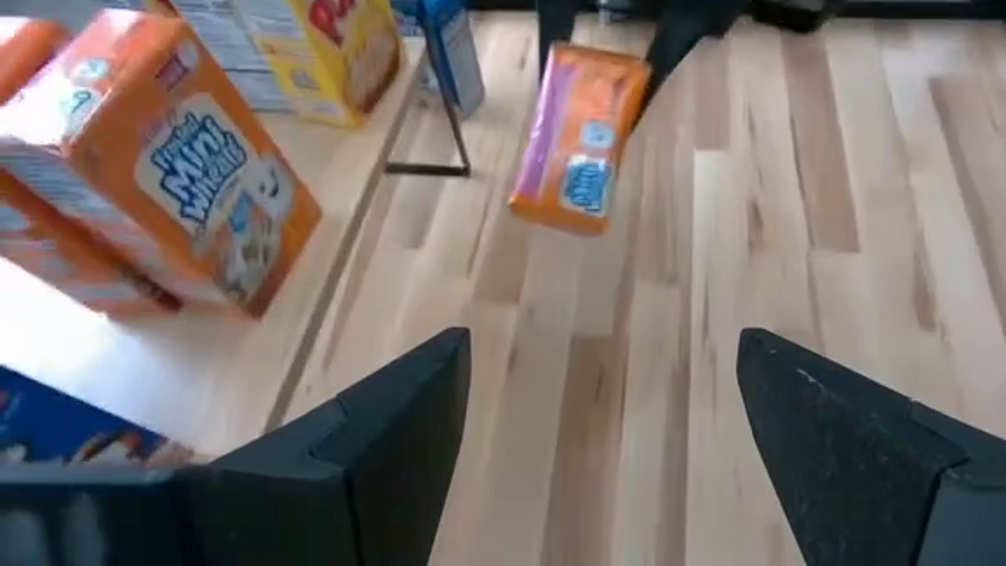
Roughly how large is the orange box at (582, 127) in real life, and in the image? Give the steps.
Real size ≈ 7.3 cm
Opposite edges: (556, 225), (603, 50)
Size in pixels = √((603 - 556)² + (225 - 50)²) = 181 px
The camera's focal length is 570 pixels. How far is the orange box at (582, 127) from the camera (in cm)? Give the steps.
Depth = focal length × real size / size in pixels = 570 × 7.3 / 181 = 23.0 cm
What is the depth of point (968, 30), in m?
0.580
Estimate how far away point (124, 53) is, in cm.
20.5
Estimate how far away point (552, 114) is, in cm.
22.4
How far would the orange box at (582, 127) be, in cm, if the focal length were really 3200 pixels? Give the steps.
Depth = focal length × real size / size in pixels = 3200 × 7.3 / 181 = 129.1 cm
